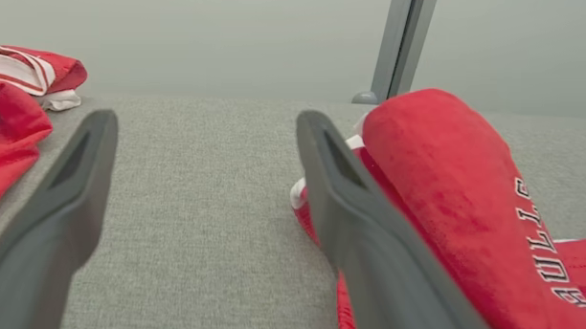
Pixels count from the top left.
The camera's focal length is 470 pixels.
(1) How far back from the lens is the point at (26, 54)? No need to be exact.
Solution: 0.33 metres
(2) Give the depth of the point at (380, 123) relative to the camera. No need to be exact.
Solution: 0.23 metres
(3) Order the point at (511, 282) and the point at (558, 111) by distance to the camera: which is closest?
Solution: the point at (511, 282)
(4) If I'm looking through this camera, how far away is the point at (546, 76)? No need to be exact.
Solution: 0.77 metres
